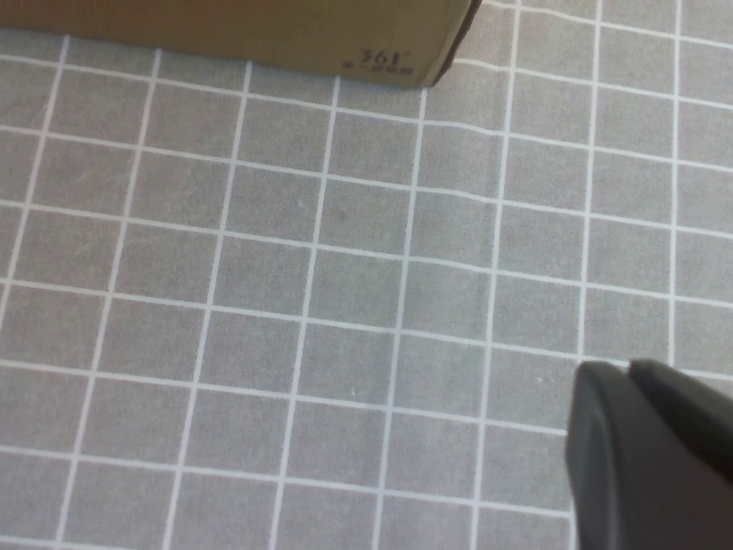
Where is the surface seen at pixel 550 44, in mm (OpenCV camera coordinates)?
(111, -137, 397)

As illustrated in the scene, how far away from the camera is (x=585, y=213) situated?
37.6cm

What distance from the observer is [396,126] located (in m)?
0.38

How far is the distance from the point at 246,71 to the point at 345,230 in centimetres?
10.4

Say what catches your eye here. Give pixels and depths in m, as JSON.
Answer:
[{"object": "shoe box", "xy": [388, 60], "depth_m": 0.349}]

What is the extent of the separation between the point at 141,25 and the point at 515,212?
0.708 ft

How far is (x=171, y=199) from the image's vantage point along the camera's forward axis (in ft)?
1.17

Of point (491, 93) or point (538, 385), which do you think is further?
point (491, 93)

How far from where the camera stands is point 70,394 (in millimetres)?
330

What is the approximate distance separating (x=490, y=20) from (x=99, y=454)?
31.2 centimetres

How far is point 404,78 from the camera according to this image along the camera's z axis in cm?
36.8

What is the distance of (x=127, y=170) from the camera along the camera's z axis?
357 mm

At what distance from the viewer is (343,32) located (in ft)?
1.08

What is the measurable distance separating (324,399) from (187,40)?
197 mm

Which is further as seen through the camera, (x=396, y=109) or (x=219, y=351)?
(x=396, y=109)

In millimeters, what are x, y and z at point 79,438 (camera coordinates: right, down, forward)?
(-130, 73, 326)

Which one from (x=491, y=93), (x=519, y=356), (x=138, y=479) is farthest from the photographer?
(x=491, y=93)

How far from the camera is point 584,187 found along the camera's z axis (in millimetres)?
379
